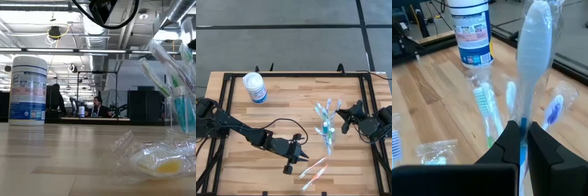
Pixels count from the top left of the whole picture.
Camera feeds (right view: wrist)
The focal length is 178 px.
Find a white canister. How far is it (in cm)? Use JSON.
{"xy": [472, 30], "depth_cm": 47.5}
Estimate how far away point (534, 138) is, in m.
0.080
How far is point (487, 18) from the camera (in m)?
0.486
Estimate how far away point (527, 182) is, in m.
0.281
